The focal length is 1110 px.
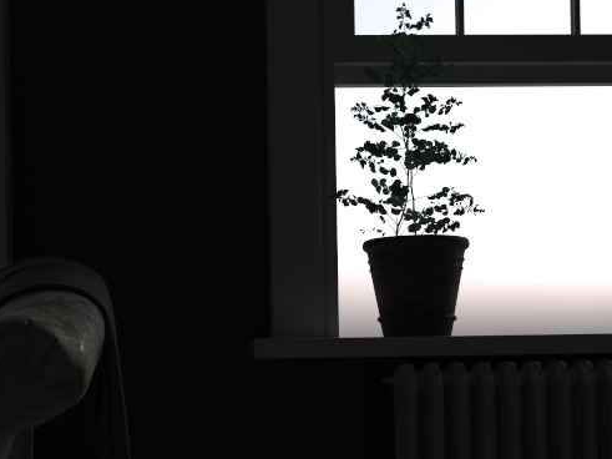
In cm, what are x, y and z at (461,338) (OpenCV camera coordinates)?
(53, 38, 381)

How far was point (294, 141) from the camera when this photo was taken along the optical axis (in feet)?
13.1

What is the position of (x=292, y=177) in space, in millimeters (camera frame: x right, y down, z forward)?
(-51, -181, 3973)

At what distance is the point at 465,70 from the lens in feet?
13.7

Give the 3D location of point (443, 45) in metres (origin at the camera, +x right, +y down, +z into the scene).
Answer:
(0.49, -0.66, 4.12)

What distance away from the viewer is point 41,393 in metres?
2.29

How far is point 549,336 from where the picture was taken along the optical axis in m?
3.84

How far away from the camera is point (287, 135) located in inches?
157

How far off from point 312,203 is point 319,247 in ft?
0.52

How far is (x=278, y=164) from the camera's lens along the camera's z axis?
397 cm

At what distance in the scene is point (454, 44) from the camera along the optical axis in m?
4.12

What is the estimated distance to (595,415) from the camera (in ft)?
12.3

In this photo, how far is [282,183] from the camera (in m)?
3.97

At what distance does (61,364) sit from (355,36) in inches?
85.0

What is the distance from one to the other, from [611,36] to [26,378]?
2.74 meters
